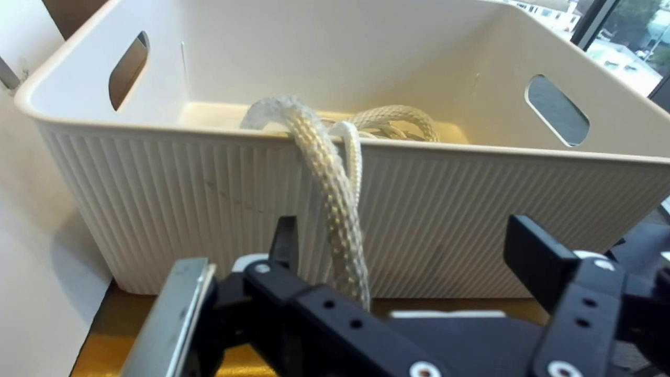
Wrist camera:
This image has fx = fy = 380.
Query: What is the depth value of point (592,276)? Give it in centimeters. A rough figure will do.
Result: 10
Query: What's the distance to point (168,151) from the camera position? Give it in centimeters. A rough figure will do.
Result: 19
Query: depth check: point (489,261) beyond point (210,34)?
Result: No.
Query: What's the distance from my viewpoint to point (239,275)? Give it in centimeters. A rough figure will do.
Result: 12
